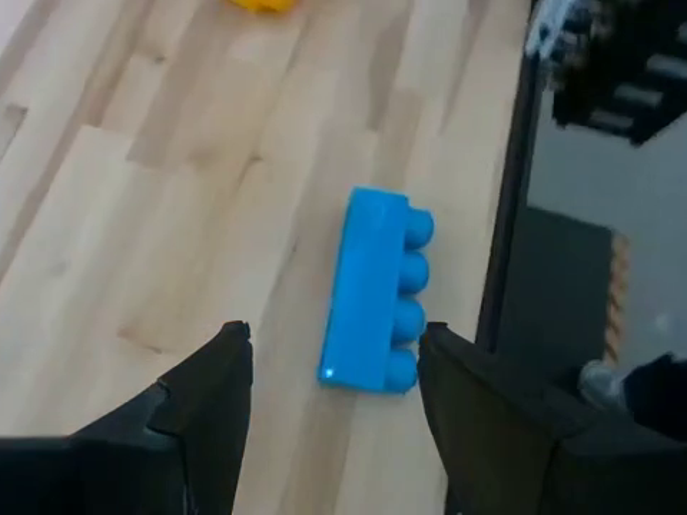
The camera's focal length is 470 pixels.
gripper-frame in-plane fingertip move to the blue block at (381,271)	Right: 4.4 cm; down: 5.0 cm.
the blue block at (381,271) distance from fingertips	18.9 cm.
